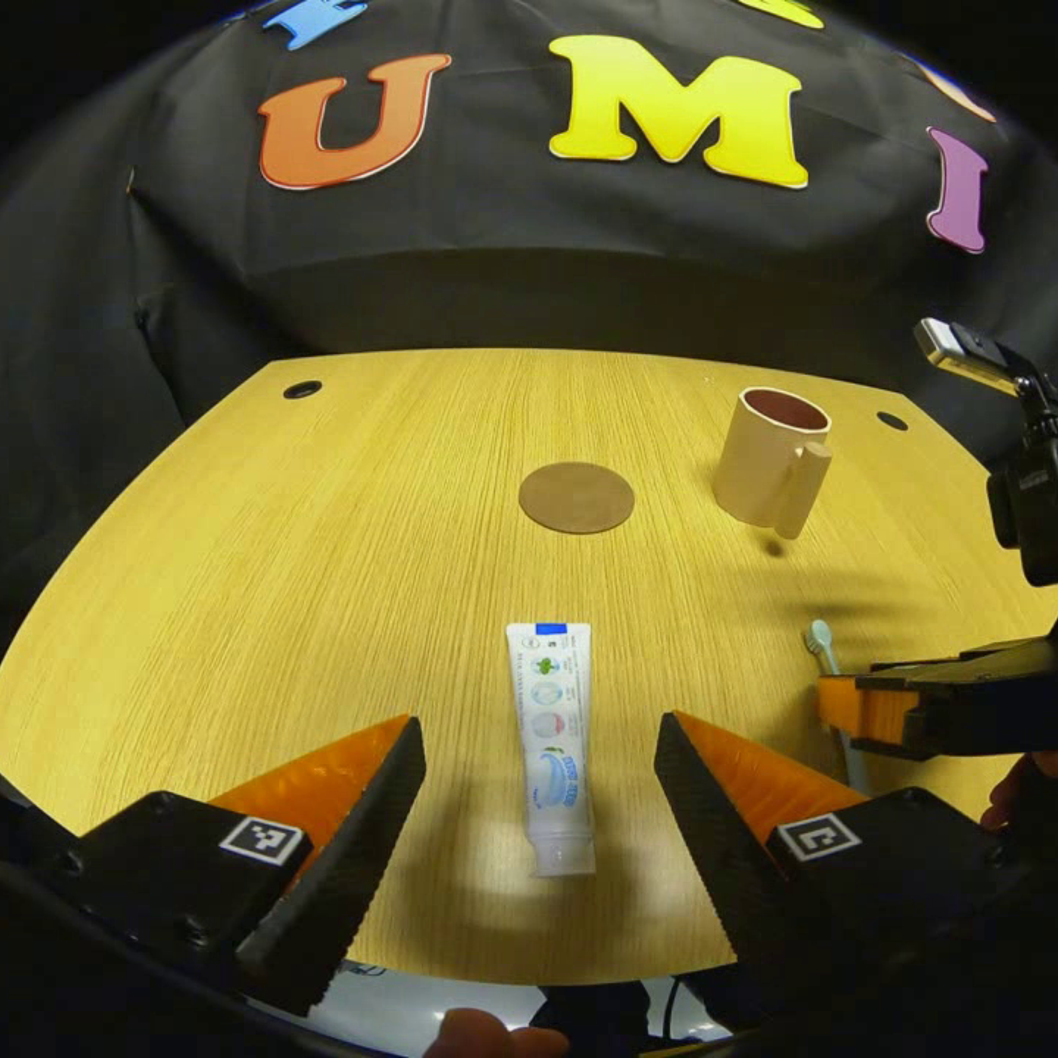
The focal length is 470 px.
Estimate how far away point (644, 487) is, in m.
0.37
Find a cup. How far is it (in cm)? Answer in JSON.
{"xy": [775, 457], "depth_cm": 29.7}
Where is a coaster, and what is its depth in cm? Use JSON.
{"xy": [572, 497], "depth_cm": 35.8}
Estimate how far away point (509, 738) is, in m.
0.22
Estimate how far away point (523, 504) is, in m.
0.35
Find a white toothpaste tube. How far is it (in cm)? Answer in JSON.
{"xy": [545, 788], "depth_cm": 17.8}
